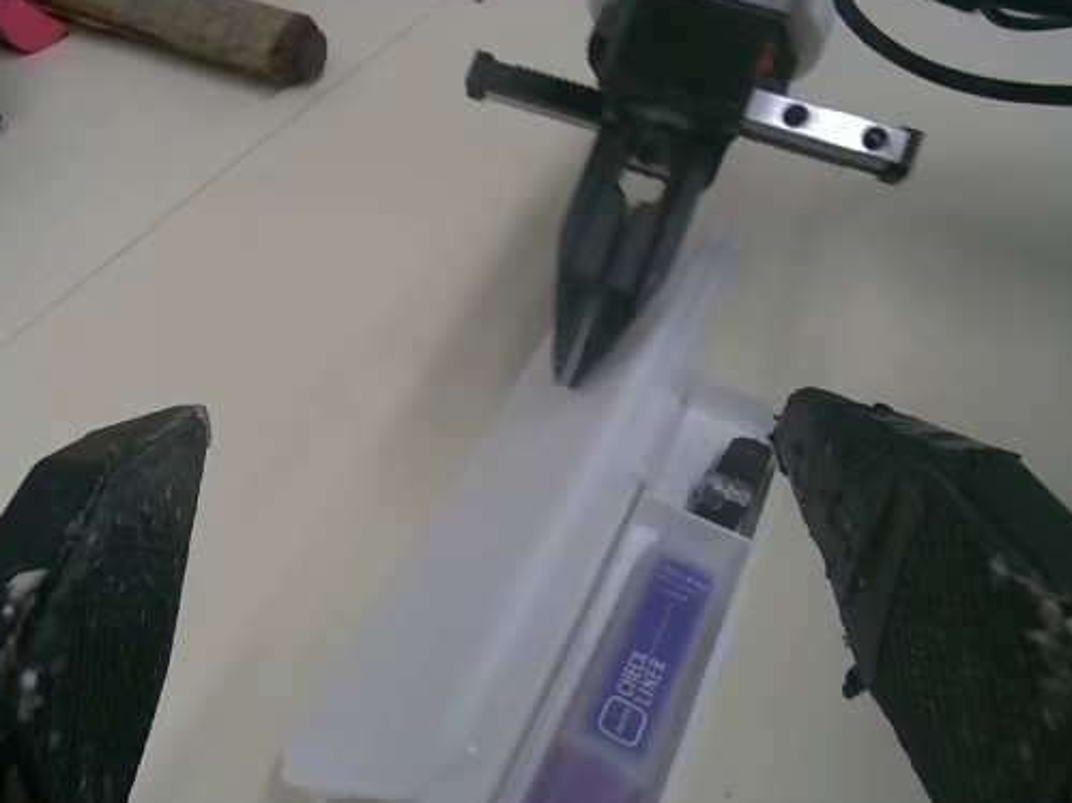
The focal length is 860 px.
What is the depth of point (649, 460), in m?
0.303
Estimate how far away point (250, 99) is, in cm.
47.9
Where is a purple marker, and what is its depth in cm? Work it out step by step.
Pixel: (604, 765)
Edges: (572, 704), (671, 751)
Size in pixels = √((671 - 572)² + (751 - 704)²) = 110 px
Real size ≈ 2.9 cm
Distance = focal length × real size / size in pixels = 860 × 2.9 / 110 = 22.7 cm
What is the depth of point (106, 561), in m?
0.070
